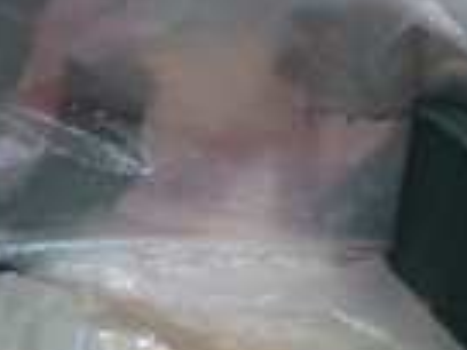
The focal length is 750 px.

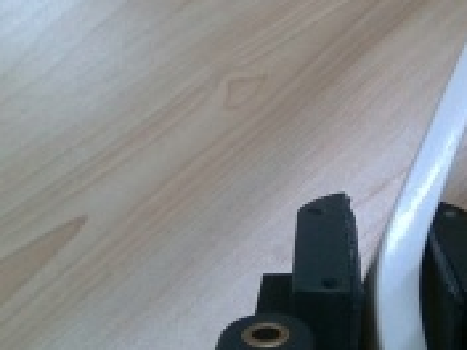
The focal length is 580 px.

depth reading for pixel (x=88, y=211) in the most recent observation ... 0.19 metres
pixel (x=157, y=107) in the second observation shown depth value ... 0.22 metres
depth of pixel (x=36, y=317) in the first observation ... 0.09 metres
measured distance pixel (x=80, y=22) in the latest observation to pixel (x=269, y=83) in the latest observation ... 0.08 metres
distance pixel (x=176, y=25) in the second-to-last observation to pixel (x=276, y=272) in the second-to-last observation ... 0.03 metres
